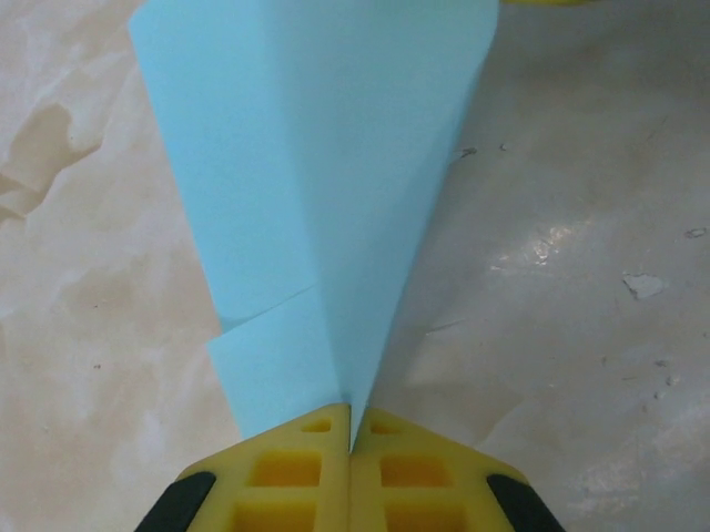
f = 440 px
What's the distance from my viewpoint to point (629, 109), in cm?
about 10.3 cm
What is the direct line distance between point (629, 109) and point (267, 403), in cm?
about 11.5 cm
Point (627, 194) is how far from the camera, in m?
about 0.101 m
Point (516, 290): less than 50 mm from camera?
no
